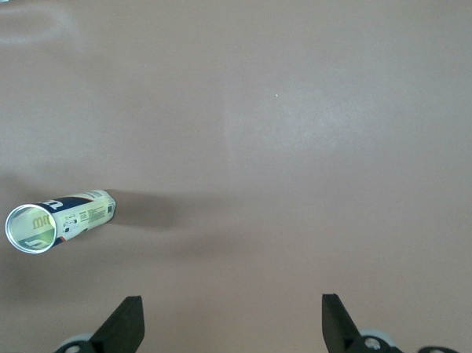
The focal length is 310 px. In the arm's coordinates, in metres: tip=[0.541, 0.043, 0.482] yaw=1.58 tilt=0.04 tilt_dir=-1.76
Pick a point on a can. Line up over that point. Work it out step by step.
Can: at (59, 220)
Spot straight below the gripper: (255, 193)
Offset right in the picture: about -0.292 m
Offset up in the picture: about -0.016 m
Picture right, in the arm's axes = (cos(yaw), sin(yaw)) = (cos(1.58), sin(1.58)) = (-0.009, 1.000)
Picture up, in the arm's axes = (-sin(yaw), cos(yaw)) = (-1.000, -0.009)
Move = offset right * picture right + offset up * picture up = -0.292 * (-0.009, 1.000) + (-0.016) * (-1.000, -0.009) = (0.019, -0.292) m
Target = tip + move = (0.541, 0.043) + (0.019, -0.292) = (0.560, -0.249) m
Length of the move = sqrt(0.019^2 + (-0.292)^2) = 0.293 m
Lined up before the move (within 0.02 m)? 0.293 >= 0.02, so no
